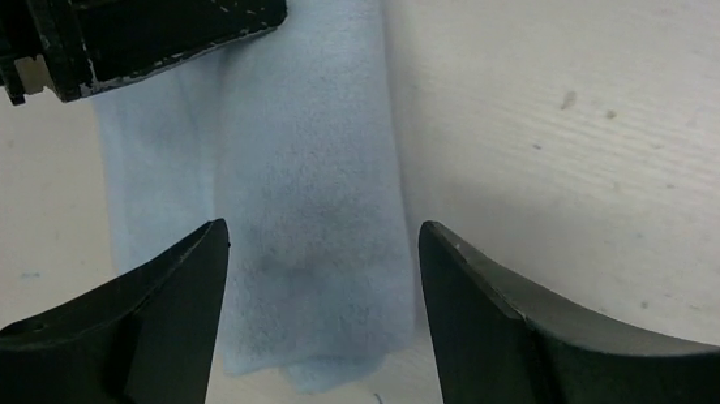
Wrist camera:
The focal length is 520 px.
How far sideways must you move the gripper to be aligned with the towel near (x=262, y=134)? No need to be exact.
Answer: Estimate: 2 centimetres left.
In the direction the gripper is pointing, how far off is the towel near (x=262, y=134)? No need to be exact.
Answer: About 5 centimetres, forward only.
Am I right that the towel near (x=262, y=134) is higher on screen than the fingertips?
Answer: Yes.
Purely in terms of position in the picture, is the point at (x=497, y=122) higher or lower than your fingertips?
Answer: In the picture, the point at (x=497, y=122) appears higher than the fingertips.
